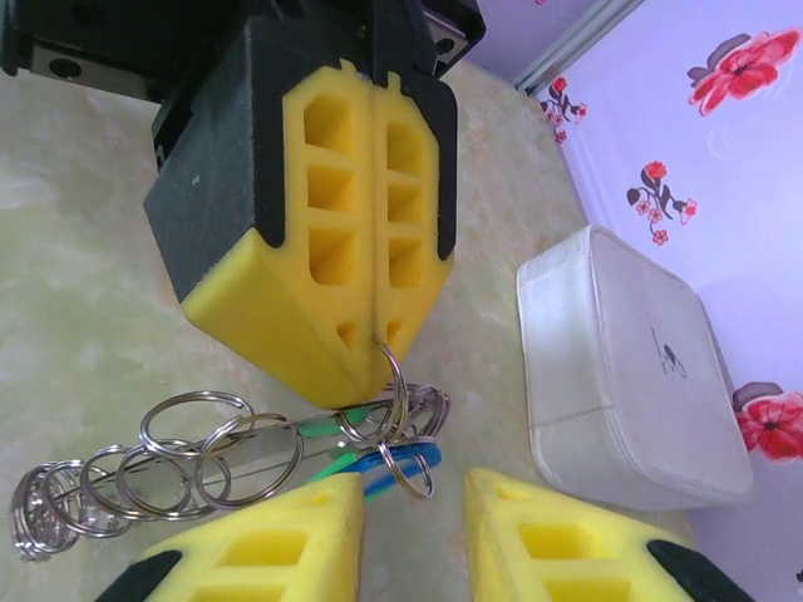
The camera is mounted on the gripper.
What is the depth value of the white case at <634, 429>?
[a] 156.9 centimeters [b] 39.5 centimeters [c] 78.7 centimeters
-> b
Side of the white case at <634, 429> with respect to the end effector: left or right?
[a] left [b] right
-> b
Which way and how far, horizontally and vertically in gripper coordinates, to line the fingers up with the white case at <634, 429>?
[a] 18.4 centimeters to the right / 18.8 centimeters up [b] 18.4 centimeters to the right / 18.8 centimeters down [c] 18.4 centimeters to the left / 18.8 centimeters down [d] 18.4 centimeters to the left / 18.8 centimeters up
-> b
